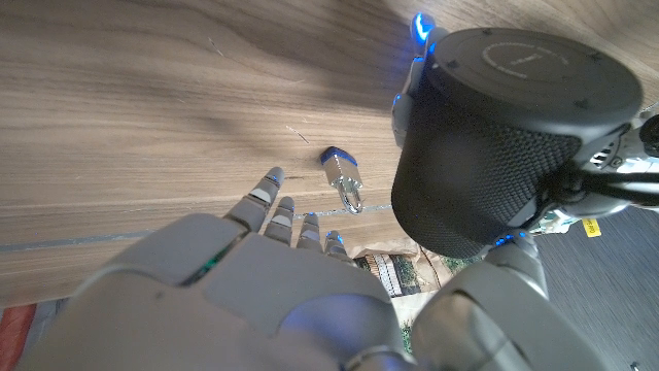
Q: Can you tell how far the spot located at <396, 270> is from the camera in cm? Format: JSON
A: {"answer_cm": 72.7}
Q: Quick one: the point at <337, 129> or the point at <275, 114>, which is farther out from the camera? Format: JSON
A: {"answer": "point at <337, 129>"}
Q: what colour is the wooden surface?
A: light brown
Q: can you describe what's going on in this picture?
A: a grey robot hand reaches over a wood-grain surface where a small padlock is lying. a second robotic hand with glowing blue lights is holding a dark, rounded, mesh-covered object on the right. there's a dark floor and some clutter visible past the edge of the surface.
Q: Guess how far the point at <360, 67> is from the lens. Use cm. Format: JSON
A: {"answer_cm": 19.5}
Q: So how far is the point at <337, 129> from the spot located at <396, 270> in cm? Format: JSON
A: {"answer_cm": 59.2}
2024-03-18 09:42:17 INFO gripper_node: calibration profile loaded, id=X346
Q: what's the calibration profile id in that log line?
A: the calibration profile id is X346.
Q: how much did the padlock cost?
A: can't tell from a photo
